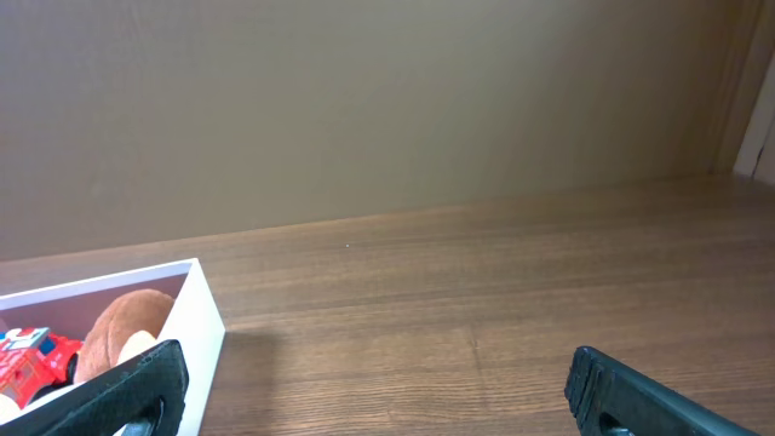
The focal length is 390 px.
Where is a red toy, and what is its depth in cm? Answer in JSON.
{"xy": [39, 353], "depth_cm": 32.7}
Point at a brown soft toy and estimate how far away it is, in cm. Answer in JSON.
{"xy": [136, 313], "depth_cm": 32.3}
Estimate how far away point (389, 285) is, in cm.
45.4
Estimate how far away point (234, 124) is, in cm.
57.3
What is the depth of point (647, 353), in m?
0.317
